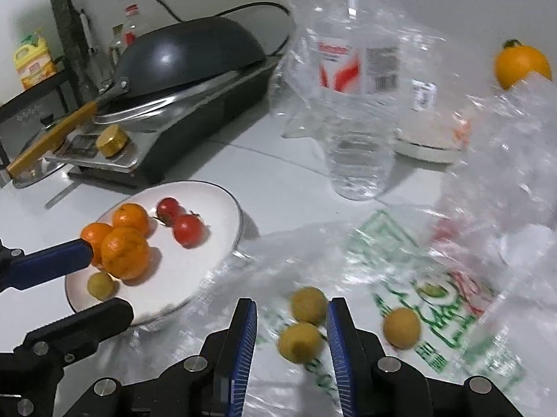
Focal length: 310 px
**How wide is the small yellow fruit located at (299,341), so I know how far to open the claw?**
~2.7 centimetres.

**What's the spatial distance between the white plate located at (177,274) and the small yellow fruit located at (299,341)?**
~12.6 centimetres.

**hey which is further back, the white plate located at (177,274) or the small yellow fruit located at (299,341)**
The white plate.

